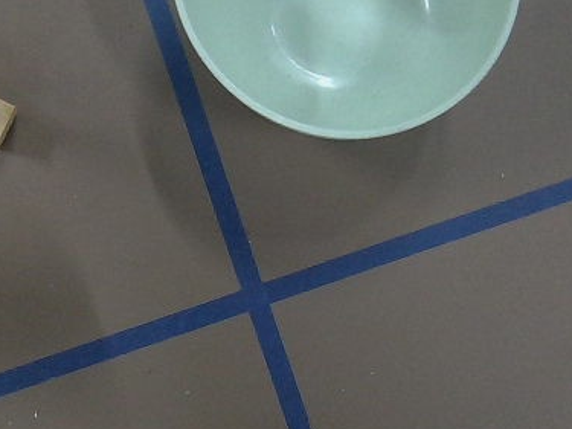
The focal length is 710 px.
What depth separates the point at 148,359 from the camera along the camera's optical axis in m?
0.313

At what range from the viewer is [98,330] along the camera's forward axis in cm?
31.3

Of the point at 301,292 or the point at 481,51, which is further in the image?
the point at 301,292

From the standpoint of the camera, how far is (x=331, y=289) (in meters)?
0.321

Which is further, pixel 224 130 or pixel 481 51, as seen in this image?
pixel 224 130

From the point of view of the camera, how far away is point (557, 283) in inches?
12.90

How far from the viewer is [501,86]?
0.336 metres

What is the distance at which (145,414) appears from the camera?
1.018 ft

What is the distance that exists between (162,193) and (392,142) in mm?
108

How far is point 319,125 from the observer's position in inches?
10.97

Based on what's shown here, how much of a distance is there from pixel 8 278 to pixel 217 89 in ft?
0.414

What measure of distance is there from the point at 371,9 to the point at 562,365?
0.605 ft

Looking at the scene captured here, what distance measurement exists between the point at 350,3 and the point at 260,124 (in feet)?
0.219

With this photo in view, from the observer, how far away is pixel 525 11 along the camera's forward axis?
0.340 meters

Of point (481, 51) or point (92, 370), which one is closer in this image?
point (481, 51)

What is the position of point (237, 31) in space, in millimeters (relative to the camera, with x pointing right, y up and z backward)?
(-21, 77, -308)

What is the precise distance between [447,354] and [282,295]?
81 mm

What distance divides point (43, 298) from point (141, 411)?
6.6 cm

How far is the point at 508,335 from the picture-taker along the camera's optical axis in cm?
32.4

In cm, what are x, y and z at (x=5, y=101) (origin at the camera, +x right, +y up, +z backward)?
(-11.9, 4.8, -30.4)

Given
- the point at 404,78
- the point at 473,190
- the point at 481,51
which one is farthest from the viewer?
the point at 473,190

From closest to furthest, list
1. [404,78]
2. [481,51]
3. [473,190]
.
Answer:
[481,51], [404,78], [473,190]

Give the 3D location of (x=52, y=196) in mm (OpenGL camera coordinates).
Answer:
(-104, 8, -318)
